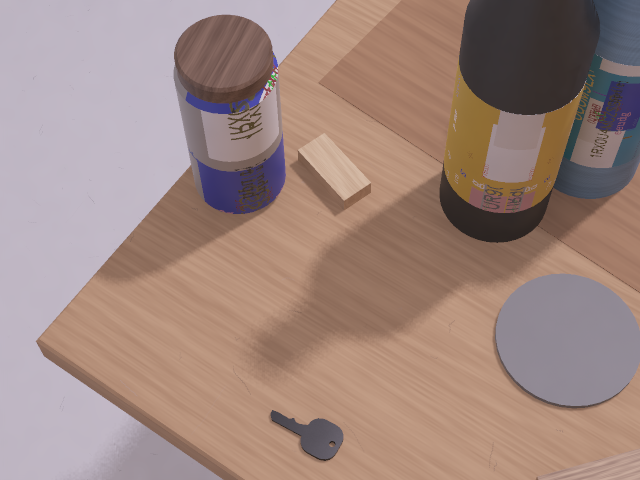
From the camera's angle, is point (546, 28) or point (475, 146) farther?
point (475, 146)

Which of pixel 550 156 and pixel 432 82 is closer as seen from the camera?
pixel 550 156

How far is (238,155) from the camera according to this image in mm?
735

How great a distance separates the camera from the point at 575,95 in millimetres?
664

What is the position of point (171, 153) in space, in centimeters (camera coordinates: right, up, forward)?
(-24.6, 14.3, 190.2)

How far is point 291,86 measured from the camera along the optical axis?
2.820ft

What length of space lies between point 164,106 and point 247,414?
50.45 inches

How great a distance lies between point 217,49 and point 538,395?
0.296 meters

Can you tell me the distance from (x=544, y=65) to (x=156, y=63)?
144.4 centimetres

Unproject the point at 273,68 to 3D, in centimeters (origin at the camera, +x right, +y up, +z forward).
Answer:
(-2.9, 10.6, 70.8)

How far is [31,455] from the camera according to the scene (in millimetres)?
1650

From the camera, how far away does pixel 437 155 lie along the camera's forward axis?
0.827 metres

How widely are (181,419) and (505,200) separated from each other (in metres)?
0.251

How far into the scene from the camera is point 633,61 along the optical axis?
0.673 metres

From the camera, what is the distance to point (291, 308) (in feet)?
2.523

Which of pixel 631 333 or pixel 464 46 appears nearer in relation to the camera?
pixel 464 46

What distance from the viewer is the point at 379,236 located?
0.795 meters
